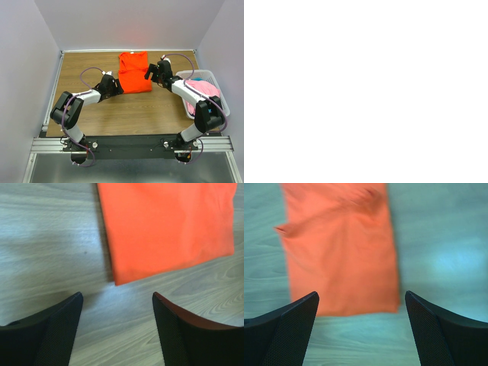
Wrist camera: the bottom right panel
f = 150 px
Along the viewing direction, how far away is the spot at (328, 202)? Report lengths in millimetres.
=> 291 mm
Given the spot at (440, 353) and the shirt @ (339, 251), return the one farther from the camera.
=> the shirt @ (339, 251)
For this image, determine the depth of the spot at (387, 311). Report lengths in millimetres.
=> 244 mm
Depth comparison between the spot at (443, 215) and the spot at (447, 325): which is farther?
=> the spot at (443, 215)
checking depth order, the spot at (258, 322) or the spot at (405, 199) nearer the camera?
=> the spot at (258, 322)
